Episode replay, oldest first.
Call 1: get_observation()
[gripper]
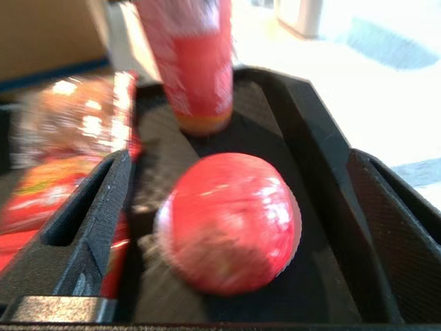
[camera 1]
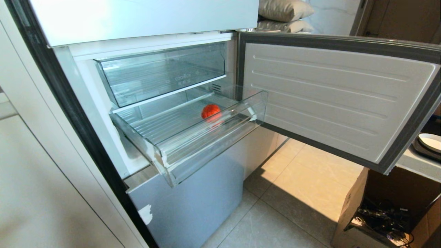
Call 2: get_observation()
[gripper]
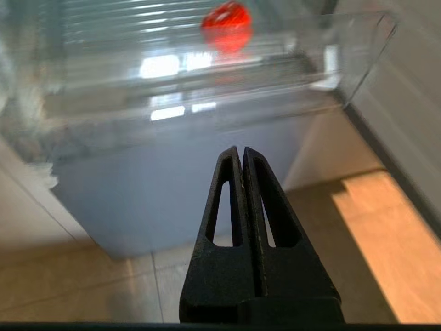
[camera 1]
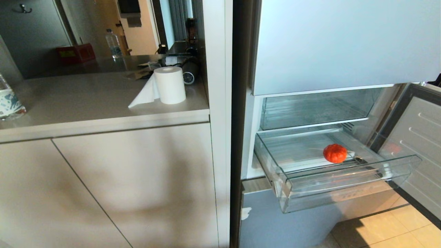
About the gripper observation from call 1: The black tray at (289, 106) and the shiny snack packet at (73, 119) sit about 20 cm from each other.
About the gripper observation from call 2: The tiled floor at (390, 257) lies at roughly 120 cm from the camera.
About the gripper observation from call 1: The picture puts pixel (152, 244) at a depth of 23 cm.
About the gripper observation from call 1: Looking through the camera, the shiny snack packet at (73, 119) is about 26 cm away.
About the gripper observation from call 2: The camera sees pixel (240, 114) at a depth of 61 cm.
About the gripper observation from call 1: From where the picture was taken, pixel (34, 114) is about 27 cm away.
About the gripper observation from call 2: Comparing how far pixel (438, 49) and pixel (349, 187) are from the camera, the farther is pixel (349, 187).
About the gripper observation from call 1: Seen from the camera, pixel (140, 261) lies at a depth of 22 cm.
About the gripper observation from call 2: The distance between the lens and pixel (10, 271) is 108 cm.
